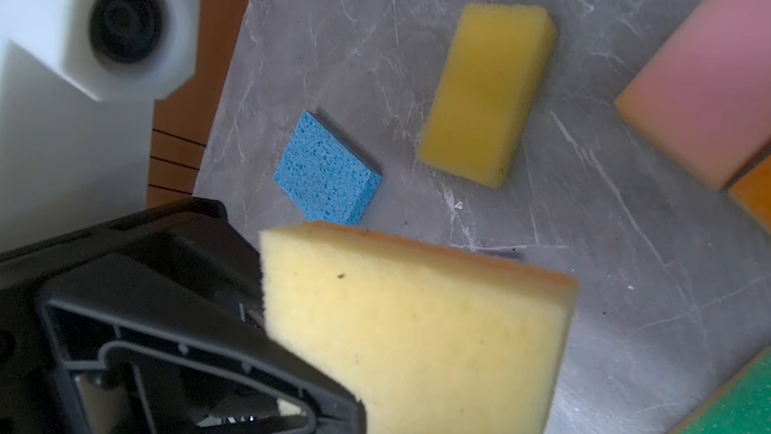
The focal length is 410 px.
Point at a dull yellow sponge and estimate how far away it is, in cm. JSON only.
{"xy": [485, 94], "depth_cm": 28.9}
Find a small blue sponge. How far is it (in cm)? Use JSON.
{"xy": [326, 168], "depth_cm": 39.2}
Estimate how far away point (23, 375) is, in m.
0.099
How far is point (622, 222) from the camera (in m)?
0.260
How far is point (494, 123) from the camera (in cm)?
28.4
